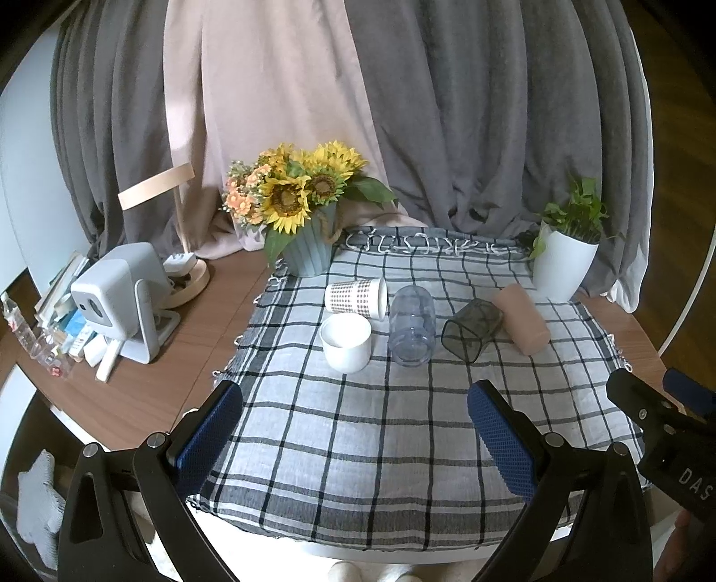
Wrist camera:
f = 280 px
Question: Where in the image do you see a dotted paper cup, and how far from the camera (in m)?
Answer: (356, 298), 0.427 m

Question: Is a checked cloth visible? Return a boolean.
Answer: True

Question: Is there a white projector in this image? Return a boolean.
Answer: True

Question: What distance separates the pink cup from the camera?
Answer: 0.363 m.

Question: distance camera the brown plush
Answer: This photo doesn't show any brown plush.

